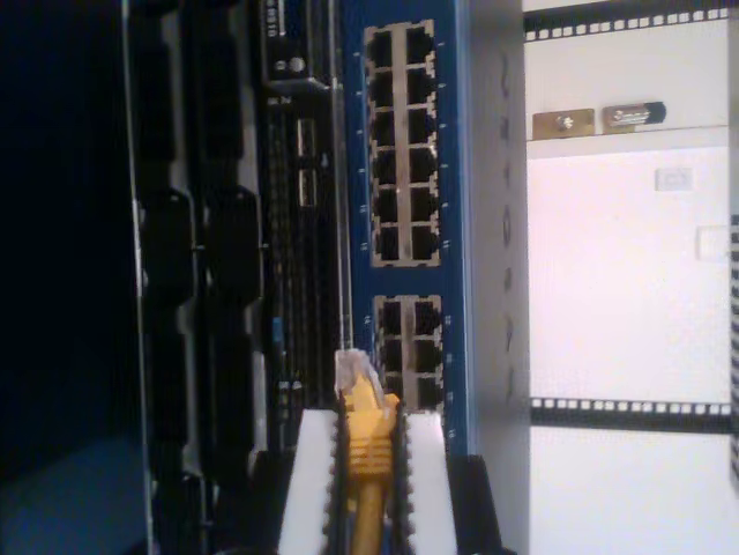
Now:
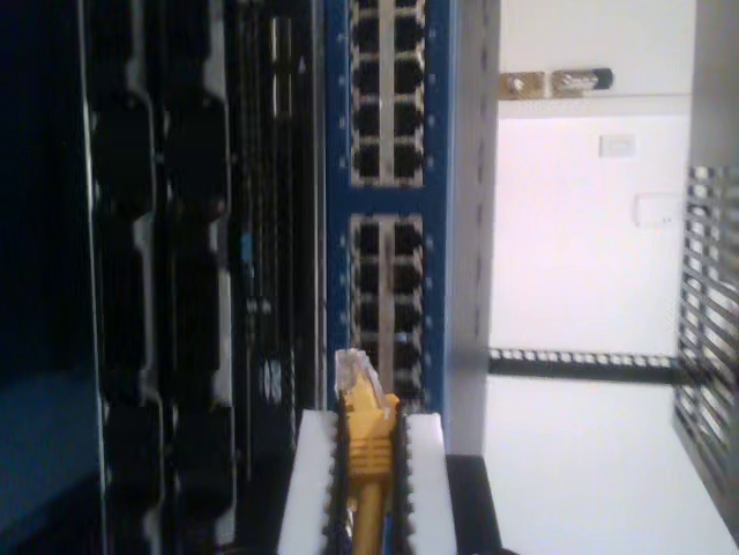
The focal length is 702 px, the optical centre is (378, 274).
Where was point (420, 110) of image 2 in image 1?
[435, 196]
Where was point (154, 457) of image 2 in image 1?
[197, 527]
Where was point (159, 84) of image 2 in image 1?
[197, 183]
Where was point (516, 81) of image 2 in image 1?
[566, 119]
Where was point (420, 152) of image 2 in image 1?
[436, 234]
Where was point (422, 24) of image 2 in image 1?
[433, 117]
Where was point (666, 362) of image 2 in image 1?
[727, 409]
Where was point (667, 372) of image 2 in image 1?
[725, 419]
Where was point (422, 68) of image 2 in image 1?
[434, 158]
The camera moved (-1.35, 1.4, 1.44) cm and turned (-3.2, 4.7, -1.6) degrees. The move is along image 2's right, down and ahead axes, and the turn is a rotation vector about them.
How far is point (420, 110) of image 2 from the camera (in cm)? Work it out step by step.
In image 1: (435, 196)
Lens distortion: small
Corrected for the turn = (435, 196) rotated by (3.2, -4.7, 1.6) degrees = (380, 157)
Disparity in y = 157 - 110 = 47 px
Pixels from centre = 157 - 274 = -117 px
Depth = (focal length * move down - pixels from centre * move ahead) / disparity = (702 * 1.4 - (-117) * 1.44) / 47 = (982.8 - (-168.48)) / 47 = 1151.28 / 47 = 24.5 cm
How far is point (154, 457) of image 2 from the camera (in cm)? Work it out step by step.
In image 1: (197, 527)
Lens distortion: small
Corrected for the turn = (197, 527) rotated by (3.2, -4.7, 1.6) degrees = (131, 483)
Disparity in y = 483 - 457 = 26 px
Pixels from centre = 483 - 274 = 209 px
Depth = (focal length * move down - pixels from centre * move ahead) / disparity = (702 * 1.4 - 209 * 1.44) / 26 = (982.8 - 300.96) / 26 = 681.84 / 26 = 26.2 cm
